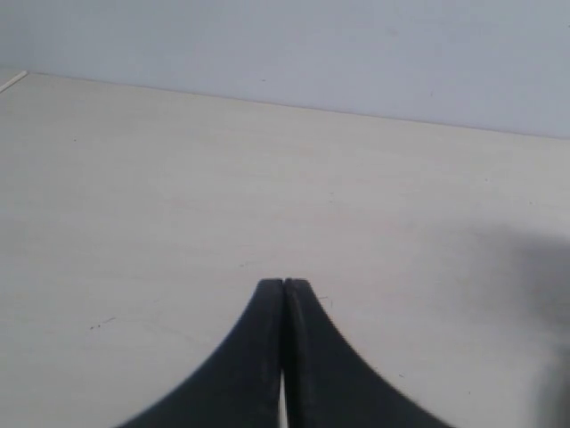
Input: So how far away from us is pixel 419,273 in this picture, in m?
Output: about 0.386 m
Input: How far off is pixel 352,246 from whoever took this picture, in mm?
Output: about 405 mm
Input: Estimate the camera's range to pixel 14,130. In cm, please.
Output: about 50.7 cm
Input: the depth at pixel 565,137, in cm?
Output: about 66.4 cm
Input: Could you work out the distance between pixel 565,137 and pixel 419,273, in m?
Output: about 0.440 m
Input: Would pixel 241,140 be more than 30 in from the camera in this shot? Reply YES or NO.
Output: NO
